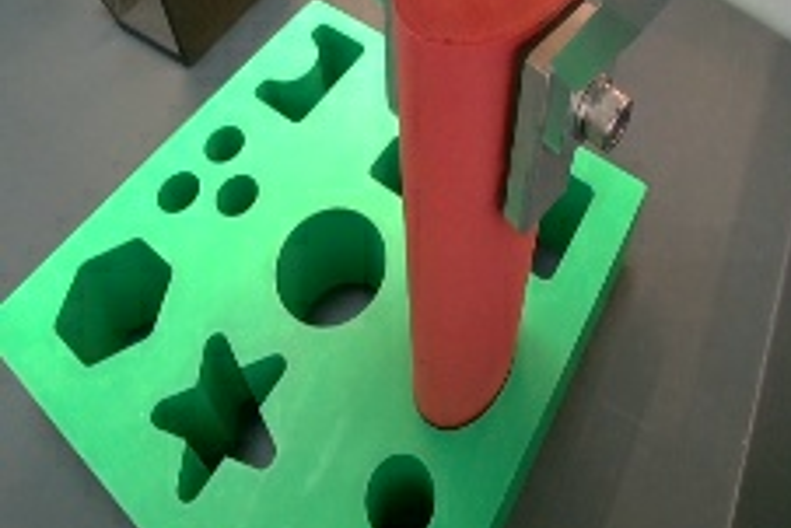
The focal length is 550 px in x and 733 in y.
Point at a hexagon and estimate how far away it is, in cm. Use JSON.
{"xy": [106, 298], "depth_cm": 28.2}
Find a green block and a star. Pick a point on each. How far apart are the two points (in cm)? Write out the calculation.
Green block: pixel (211, 323), depth ≈ 24.9 cm
Star: pixel (218, 400), depth ≈ 25.3 cm
Offset across the image ≈ 2.7 cm
Depth offset = 25.3 − 24.9 = 0.4 cm
Distance = √(offset across the image² + depth offset²) = √(2.7² + 0.4²) = 2.7 cm
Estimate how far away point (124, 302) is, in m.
0.290
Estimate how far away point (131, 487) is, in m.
0.215
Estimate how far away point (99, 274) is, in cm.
27.3
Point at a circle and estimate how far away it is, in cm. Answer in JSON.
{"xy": [334, 260], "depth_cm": 30.1}
